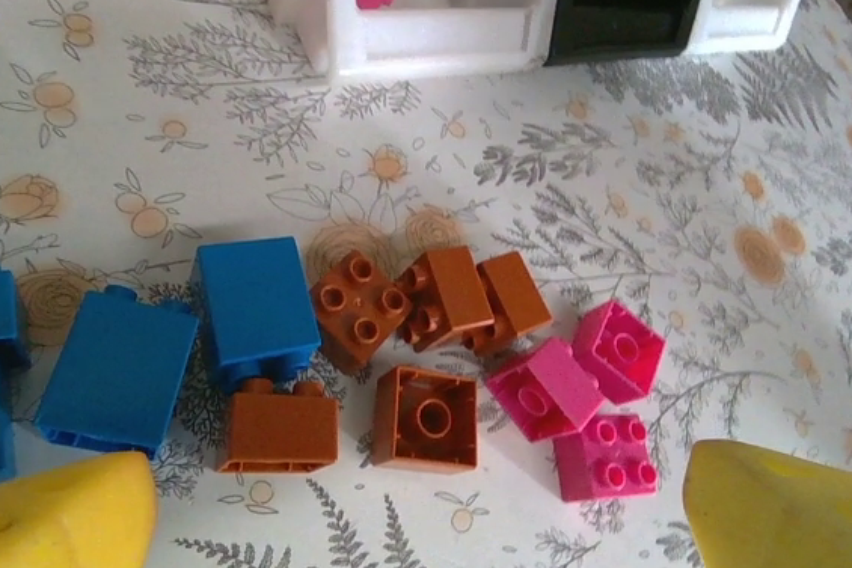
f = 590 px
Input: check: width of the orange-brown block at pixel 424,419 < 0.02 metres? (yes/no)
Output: No
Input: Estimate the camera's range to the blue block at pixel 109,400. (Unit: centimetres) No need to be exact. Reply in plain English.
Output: The distance between the lens and the blue block at pixel 109,400 is 15 centimetres.
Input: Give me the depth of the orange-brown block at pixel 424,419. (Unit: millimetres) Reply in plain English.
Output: The estimated depth of the orange-brown block at pixel 424,419 from the camera is 207 millimetres.
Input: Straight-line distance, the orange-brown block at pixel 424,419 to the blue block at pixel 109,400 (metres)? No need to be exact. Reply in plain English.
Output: The distance from the orange-brown block at pixel 424,419 to the blue block at pixel 109,400 is 0.10 metres.
